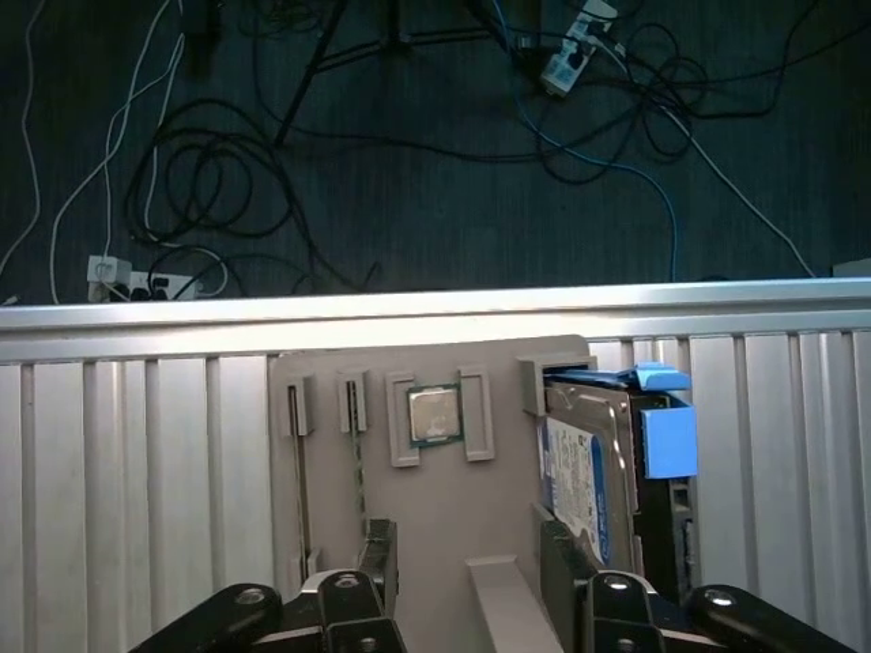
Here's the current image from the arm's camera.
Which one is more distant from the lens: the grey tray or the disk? The grey tray.
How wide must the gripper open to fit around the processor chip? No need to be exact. About 3 cm.
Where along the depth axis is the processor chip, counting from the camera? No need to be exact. About 34 cm.
